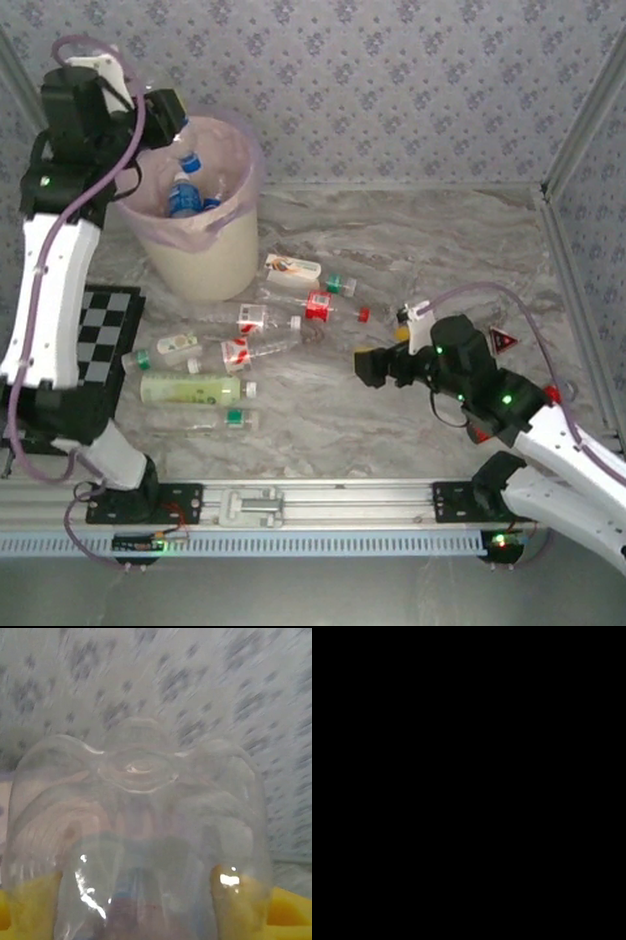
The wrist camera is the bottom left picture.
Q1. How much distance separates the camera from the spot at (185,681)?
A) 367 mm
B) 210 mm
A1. A)

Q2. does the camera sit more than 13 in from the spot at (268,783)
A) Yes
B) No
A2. A)

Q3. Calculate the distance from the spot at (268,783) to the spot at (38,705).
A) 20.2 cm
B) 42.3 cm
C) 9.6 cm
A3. B)

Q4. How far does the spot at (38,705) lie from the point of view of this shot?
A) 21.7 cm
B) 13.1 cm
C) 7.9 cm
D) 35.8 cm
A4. D)

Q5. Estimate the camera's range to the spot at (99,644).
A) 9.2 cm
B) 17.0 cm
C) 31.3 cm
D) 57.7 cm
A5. C)

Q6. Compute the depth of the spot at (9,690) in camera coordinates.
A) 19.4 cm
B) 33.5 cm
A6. B)

